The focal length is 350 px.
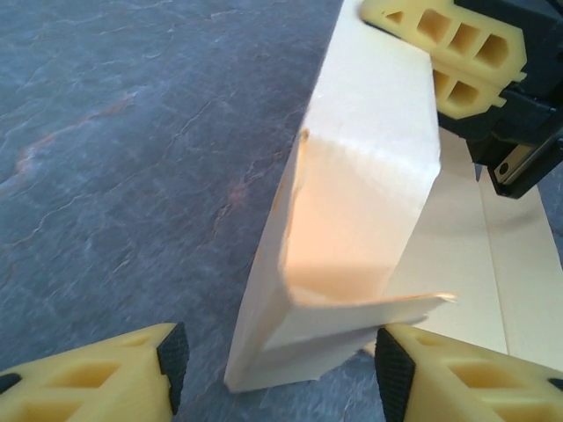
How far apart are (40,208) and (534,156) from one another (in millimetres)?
234

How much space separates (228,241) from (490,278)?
161 mm

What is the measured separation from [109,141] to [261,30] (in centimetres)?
19.6

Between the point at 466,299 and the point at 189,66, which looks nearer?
the point at 466,299

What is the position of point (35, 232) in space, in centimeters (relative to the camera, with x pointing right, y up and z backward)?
(-11.4, -1.0, -16.2)

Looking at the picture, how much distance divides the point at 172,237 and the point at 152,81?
13.0cm

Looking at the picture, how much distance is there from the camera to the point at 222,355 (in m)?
0.150

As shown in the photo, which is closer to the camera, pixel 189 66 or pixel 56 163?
pixel 56 163

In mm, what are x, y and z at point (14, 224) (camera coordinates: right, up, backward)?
(-124, -6, -161)

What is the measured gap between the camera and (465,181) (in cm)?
26.1

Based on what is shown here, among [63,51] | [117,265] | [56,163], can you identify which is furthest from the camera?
[63,51]

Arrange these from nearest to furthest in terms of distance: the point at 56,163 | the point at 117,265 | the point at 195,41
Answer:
the point at 117,265 < the point at 56,163 < the point at 195,41

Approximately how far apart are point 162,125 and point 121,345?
17.4 cm

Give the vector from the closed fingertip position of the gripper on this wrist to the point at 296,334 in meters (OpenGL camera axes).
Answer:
(0.004, 0.002, 0.000)

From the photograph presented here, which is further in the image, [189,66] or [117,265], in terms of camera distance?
[189,66]

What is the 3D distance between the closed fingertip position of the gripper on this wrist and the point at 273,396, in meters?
0.067

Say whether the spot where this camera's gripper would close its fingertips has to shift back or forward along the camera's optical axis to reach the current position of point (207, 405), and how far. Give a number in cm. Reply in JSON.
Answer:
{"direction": "forward", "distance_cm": 4.4}

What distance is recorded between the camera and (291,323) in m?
0.086

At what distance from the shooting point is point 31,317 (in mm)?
141

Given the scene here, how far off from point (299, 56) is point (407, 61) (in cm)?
20.8

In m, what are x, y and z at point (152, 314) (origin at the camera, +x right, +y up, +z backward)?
(-0.055, -0.045, -0.153)

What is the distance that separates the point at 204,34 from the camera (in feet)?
0.972

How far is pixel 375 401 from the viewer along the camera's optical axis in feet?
0.504

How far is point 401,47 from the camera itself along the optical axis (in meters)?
0.132

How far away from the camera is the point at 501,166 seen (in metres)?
0.171

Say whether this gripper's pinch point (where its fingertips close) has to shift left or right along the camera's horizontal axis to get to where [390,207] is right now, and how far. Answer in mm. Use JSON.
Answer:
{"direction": "right", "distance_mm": 29}

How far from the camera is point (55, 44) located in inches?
9.57
